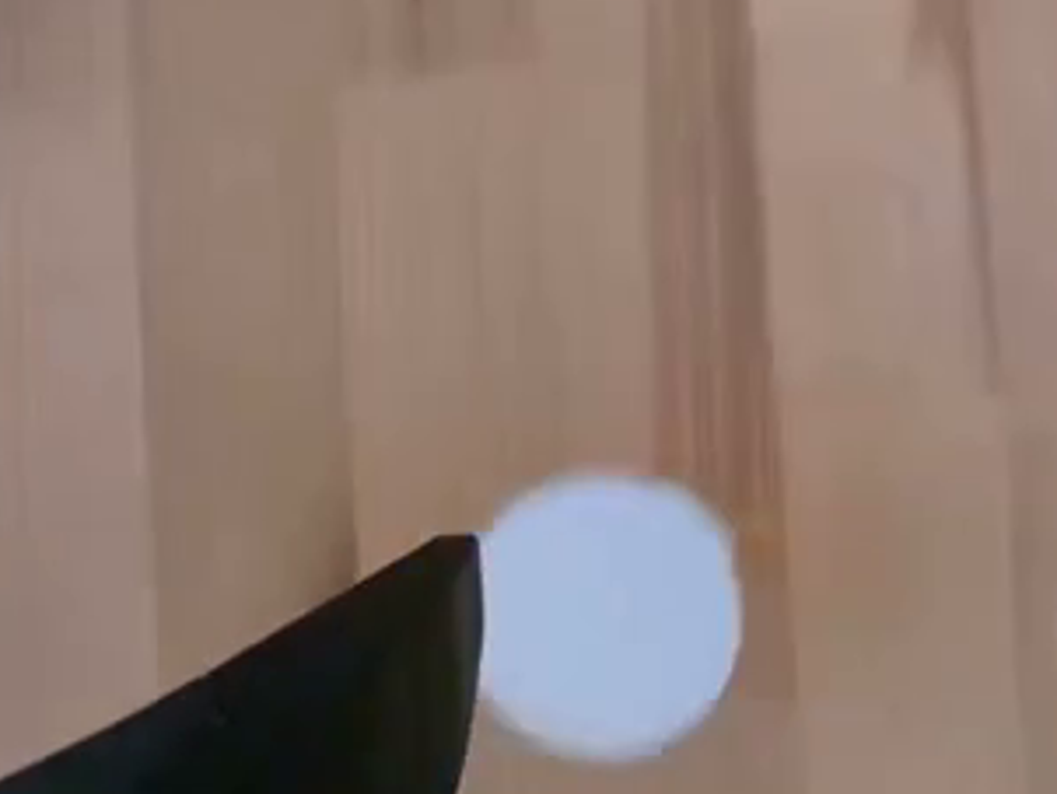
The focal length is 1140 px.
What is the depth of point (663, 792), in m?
0.241
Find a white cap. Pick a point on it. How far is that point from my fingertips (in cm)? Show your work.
Where the fingertips would meet: pixel (775, 577), depth ~ 10.9 cm
White cap: pixel (607, 617), depth ~ 17.6 cm
Forward = object depth - fingertip depth = 17.6 - 10.9 = 6.7 cm
Right of the fingertips ~ -2.0 cm
Down from the fingertips ~ 1.8 cm
Straight-line distance = sqrt(forward**2 + right**2 + down**2) = sqrt(6.7**2 + (-2.0)**2 + 1.8**2) = 7.2 cm
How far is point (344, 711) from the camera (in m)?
0.073
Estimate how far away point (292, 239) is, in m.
0.249
